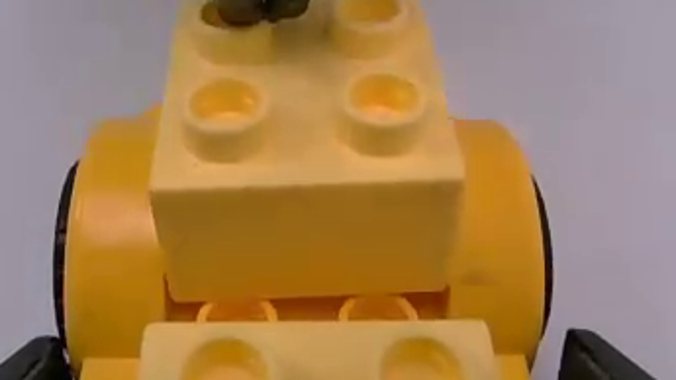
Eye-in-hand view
Q: Say how far the tool tip is from the block @ [306, 216]. Round it. Reply in plain English.
A: Roughly 1 inch.
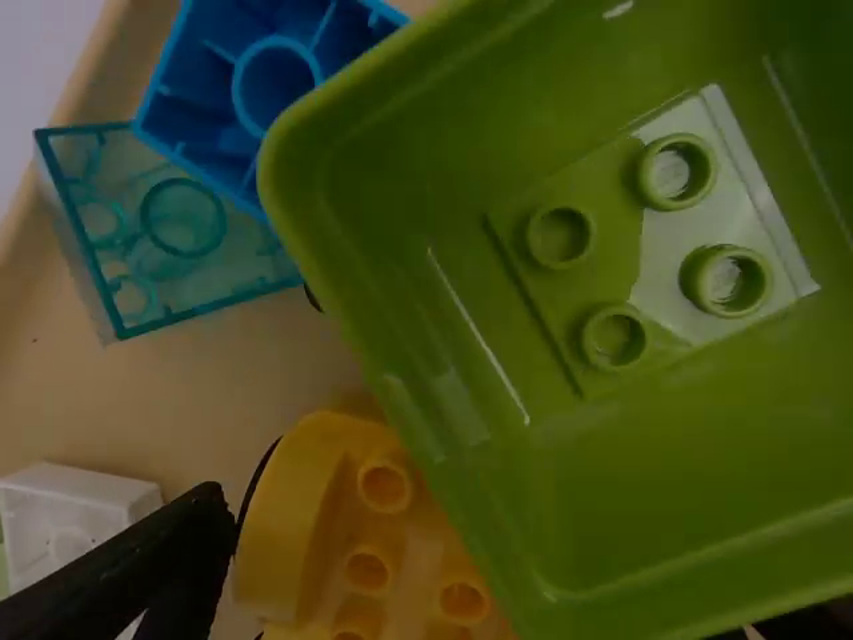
Q: Say how far the tool tip is from the white block @ [80, 512]. Round it. Reply in plain English.
A: Roughly 3 inches.
